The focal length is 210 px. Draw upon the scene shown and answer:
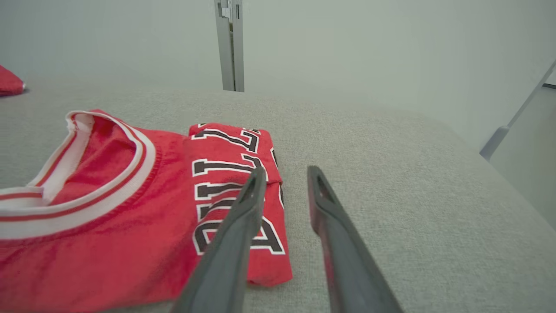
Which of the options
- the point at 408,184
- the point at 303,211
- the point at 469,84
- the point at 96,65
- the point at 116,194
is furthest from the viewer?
the point at 96,65

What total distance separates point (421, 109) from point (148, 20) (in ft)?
3.055

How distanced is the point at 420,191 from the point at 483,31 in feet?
2.163

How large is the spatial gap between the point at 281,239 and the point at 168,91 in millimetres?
381

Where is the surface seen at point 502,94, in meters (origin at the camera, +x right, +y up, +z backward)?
(0.740, 0.200, -0.674)

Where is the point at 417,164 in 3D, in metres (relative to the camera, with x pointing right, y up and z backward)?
(0.192, -0.012, -0.293)

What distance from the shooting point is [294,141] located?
302mm

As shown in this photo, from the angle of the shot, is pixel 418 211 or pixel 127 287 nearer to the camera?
pixel 127 287

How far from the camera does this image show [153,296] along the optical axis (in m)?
0.132

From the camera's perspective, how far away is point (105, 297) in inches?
4.81

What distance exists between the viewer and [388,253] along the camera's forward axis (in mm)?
190

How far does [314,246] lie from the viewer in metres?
0.189

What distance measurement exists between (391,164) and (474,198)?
10.2 cm

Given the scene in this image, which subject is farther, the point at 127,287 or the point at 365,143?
the point at 365,143

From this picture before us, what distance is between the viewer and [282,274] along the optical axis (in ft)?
0.517

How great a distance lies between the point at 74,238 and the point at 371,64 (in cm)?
75.8

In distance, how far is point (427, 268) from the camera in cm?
18.3

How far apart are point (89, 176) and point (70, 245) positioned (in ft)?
0.210

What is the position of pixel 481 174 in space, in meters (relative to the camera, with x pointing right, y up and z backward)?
(0.290, -0.026, -0.297)

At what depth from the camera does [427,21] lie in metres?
0.579

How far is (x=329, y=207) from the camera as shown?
7.8 cm

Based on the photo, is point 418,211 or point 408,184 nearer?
point 418,211

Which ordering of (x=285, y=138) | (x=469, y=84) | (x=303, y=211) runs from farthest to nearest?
(x=469, y=84) → (x=285, y=138) → (x=303, y=211)
